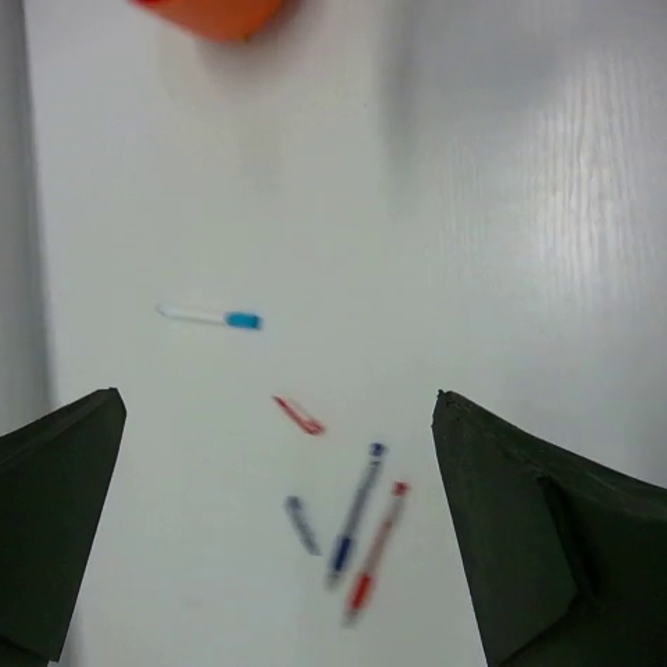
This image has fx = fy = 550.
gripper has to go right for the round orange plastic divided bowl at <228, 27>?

no

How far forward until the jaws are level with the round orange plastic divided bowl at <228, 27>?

39.0 cm

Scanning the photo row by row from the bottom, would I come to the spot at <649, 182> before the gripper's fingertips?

no

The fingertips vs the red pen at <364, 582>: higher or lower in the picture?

higher

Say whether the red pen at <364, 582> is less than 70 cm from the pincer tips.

yes

